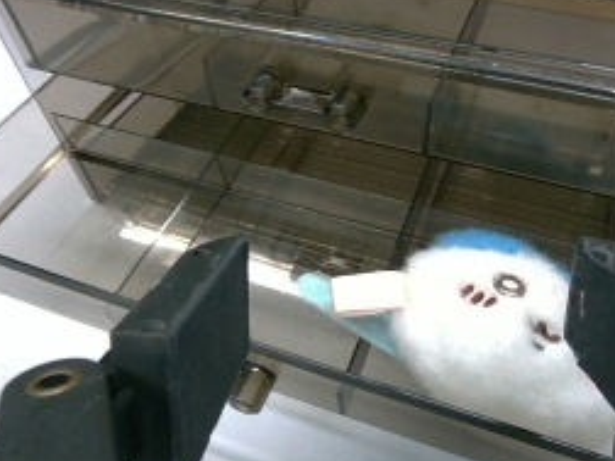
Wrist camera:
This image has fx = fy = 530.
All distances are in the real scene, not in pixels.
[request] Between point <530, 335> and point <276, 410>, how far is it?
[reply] 9.9 cm
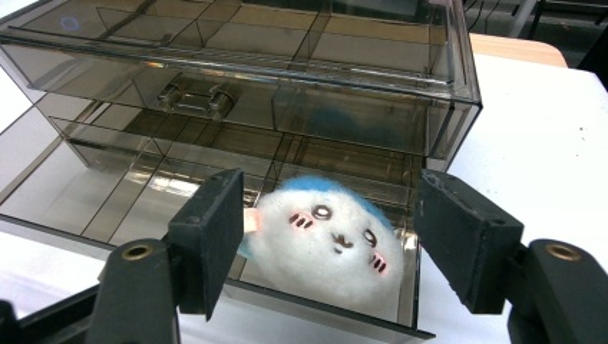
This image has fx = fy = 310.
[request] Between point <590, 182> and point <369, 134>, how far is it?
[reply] 19.1 cm
